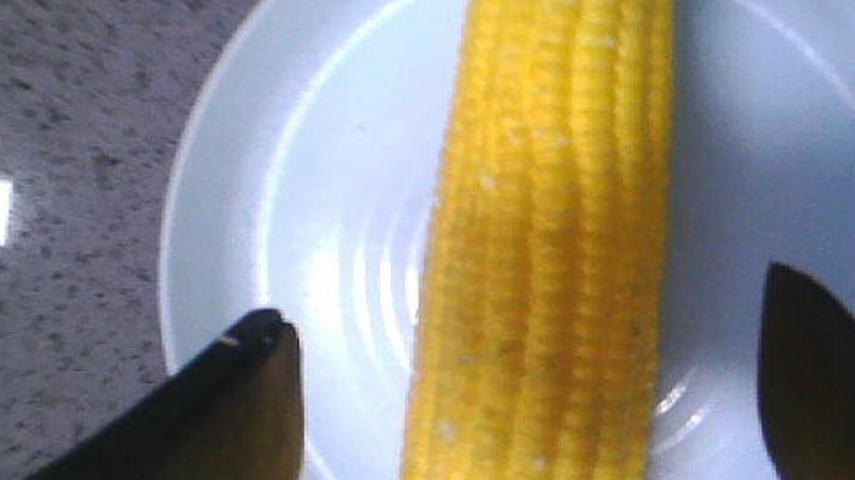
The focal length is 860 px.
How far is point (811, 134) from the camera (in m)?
0.187
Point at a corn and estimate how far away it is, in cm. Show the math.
Position in the image: (530, 403)
Endpoints: (444, 151), (666, 175)
Apparent size = √((666 − 444)² + (175 − 151)²) = 223 px
True size ≈ 4.4 cm
Depth = focal length × true size / apparent size = 860 × 4.4 / 223 = 17.0 cm
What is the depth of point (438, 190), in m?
0.176
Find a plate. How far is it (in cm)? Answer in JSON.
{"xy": [827, 159], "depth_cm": 18.7}
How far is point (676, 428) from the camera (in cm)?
19.7
